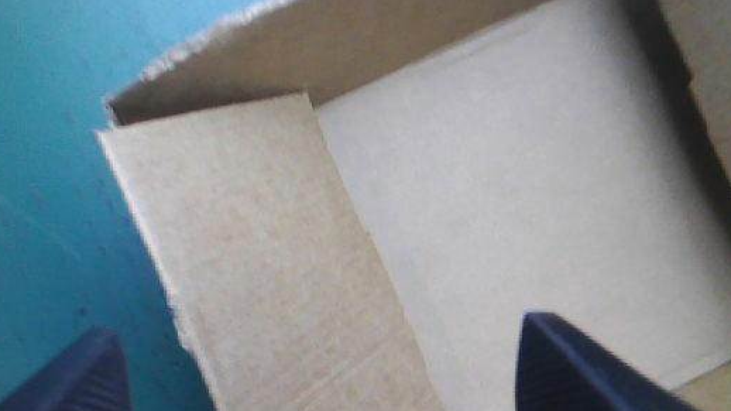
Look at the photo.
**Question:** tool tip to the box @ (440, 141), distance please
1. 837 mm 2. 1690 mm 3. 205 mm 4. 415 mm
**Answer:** 3.

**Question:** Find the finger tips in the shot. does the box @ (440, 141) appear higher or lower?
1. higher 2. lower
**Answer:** 1.

